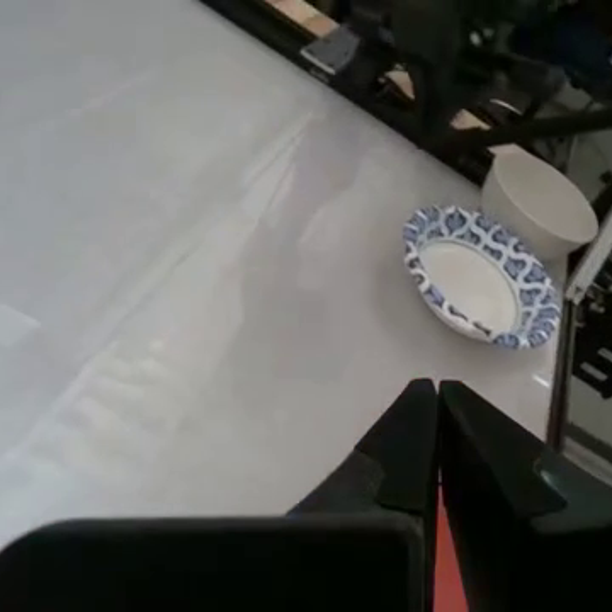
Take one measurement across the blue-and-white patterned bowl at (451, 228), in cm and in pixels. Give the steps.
Real size: about 18.8 cm
Edge pixels: (414, 214), (543, 342)
Size in the image = sqrt((543 - 414)^2 + (342 - 214)^2) = 182 px
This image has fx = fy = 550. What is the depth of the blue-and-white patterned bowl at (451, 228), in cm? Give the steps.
Depth = focal length * real size / size in the image = 550 * 18.8 / 182 = 56.8 cm
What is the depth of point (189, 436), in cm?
37.3
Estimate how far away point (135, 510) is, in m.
0.329
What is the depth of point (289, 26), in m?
0.762
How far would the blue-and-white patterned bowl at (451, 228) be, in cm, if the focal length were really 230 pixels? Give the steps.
Depth = focal length * real size / size in the image = 230 * 18.8 / 182 = 23.8 cm
